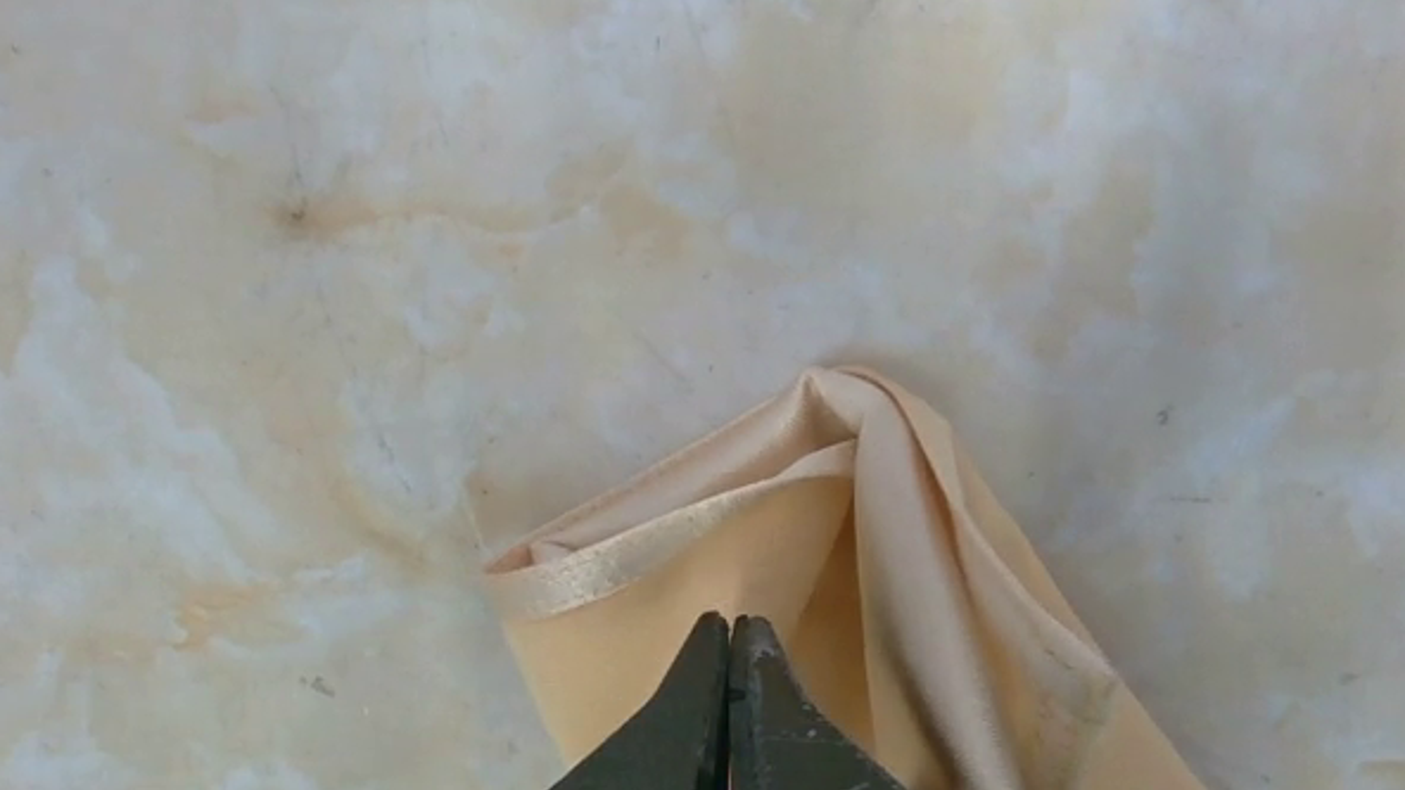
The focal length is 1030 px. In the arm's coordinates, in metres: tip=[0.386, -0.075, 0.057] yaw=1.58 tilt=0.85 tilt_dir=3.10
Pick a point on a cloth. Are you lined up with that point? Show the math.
Cloth: at (824, 523)
Going straight down, the gripper lands at: (721, 611)
Offset right in the image ≈ 0.017 m
Offset up in the image ≈ 0.017 m
Image right, in the arm's axes = (cos(yaw), sin(yaw)) = (cos(1.58), sin(1.58)) = (-0.009, 1.000)
Image up, in the arm's axes = (-sin(yaw), cos(yaw)) = (-1.000, -0.009)
Move = offset right * image right + offset up * image up = 0.017 * (-0.009, 1.000) + 0.017 * (-1.000, -0.009) = (-0.017, 0.017) m
Goal = tip + move = (0.386, -0.075) + (-0.017, 0.017) = (0.369, -0.058) m
Distance to move = sqrt((-0.017)^2 + 0.017^2) = 0.024 m
Lined up (within 0.02 m)? 0.024 >= 0.02, so no
